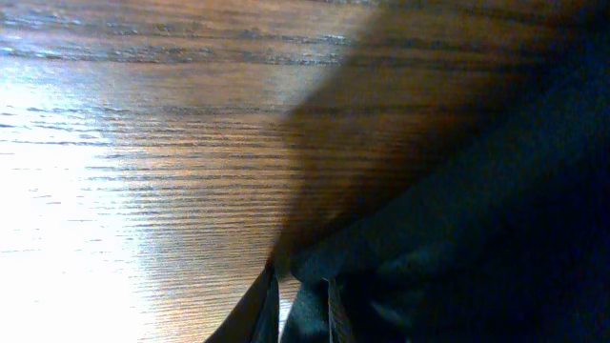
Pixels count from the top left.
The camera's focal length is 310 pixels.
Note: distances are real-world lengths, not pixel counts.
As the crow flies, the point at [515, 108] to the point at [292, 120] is 5 cm.
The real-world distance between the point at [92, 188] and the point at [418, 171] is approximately 8 cm.
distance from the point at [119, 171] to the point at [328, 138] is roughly 4 cm
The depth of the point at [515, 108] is 7 cm.
